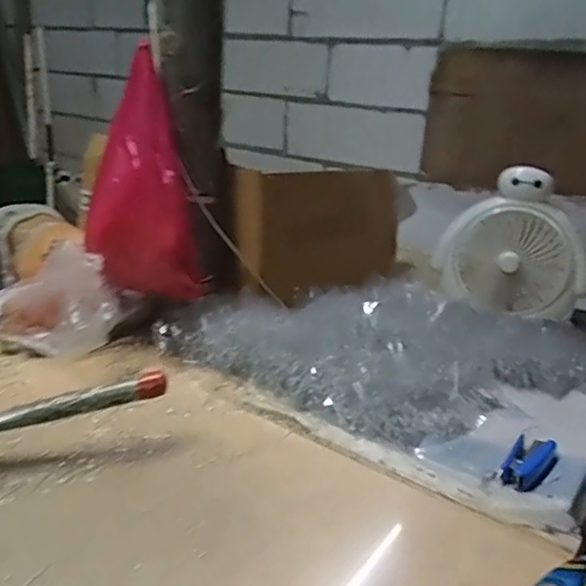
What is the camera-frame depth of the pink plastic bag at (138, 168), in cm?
77.9
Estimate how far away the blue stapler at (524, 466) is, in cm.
65.3
